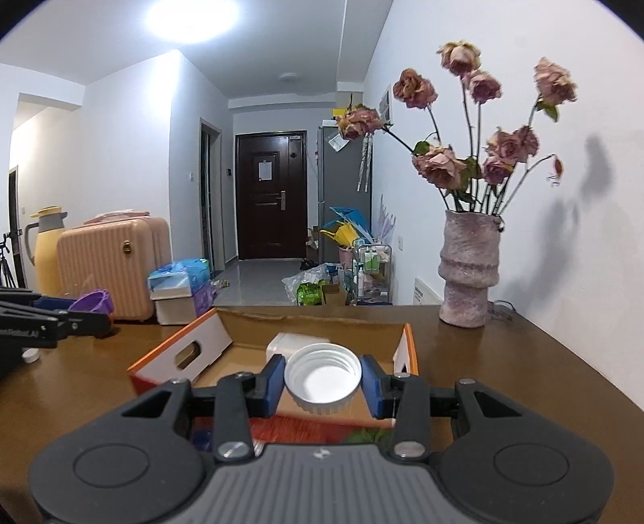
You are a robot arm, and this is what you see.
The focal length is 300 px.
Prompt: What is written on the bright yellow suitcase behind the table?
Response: The suitcase is not bright yellow; it is a pale pink or peach colour.

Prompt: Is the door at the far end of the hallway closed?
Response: Yes, the dark door at the far end is closed.

Prompt: What's the camera depth reading for the spot near (x=282, y=343) in centimeters? Just the number.
Response: 45.0

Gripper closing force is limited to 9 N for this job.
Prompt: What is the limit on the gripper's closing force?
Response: The closing force is limited to 9 N.

Prompt: Compute the depth of the white ribbed cap near (x=322, y=373) in camera coordinates. (in centimeters) Just the number.
Response: 13.9

Prompt: What's the distance from my viewpoint to the brown table near (x=523, y=363) in centimeters? Just the number.
Response: 43.6

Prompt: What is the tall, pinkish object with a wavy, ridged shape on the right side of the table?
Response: It is a vase holding dusty-pink flowers.

Prompt: How far is the spot near (x=282, y=343) away from the white ribbed cap near (x=322, y=373) in centimeters? Just the number.
Response: 31.9

